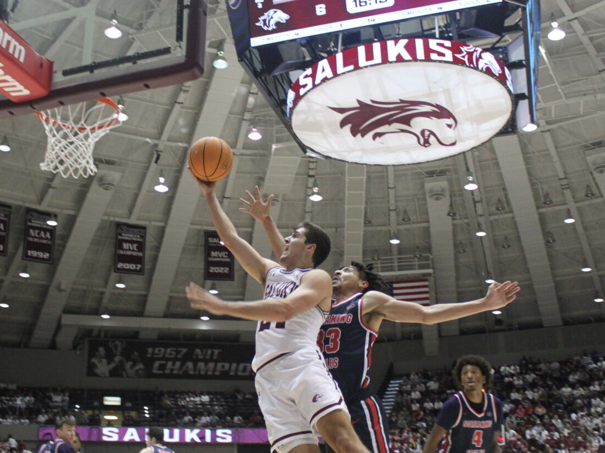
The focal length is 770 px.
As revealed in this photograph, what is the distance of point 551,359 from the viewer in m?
36.3

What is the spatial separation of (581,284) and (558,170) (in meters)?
8.88

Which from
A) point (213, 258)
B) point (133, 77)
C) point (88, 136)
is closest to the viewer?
point (133, 77)

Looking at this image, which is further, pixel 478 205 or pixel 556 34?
pixel 478 205

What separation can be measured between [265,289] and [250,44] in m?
7.84

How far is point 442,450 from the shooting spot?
6776 millimetres

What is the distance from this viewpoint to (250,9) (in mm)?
11937

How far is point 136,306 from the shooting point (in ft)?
115

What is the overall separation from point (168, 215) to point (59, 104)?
21.2m

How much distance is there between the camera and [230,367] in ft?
124

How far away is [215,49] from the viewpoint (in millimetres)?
21829

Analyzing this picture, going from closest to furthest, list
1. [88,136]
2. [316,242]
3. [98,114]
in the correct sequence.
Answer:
1. [316,242]
2. [88,136]
3. [98,114]

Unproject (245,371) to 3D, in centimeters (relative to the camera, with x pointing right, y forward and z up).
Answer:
(-283, 3774, -717)

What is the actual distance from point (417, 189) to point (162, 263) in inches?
413

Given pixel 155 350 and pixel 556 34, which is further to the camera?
pixel 155 350

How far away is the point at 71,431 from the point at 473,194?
2214 centimetres

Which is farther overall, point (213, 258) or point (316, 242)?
point (213, 258)

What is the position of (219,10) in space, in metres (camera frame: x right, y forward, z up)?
(-2.09, 19.33, 5.43)

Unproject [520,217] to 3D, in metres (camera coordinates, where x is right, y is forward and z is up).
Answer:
(7.87, 27.97, 0.30)

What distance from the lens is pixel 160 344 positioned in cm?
3694

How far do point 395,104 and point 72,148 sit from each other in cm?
664

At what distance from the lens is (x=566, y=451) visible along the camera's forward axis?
86.4 feet

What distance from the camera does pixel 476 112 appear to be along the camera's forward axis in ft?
41.2
